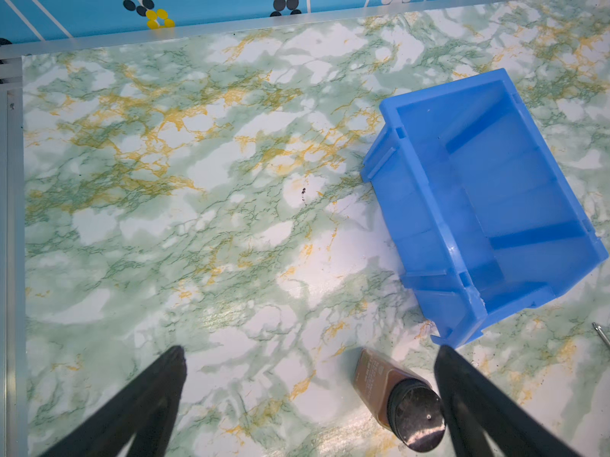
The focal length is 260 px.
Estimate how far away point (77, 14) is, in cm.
34.4
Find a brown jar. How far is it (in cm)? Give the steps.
Position in the image: (398, 395)
Edges: (379, 423), (417, 375)
Span in the image = √((417 − 379)² + (423 − 375)²) = 61 px
Real span ≈ 4.8 cm
Distance = focal length × real span ÷ span in the image = 260 × 4.8 ÷ 61 = 20.5 cm
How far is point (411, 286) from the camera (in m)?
0.30
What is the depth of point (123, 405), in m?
0.07
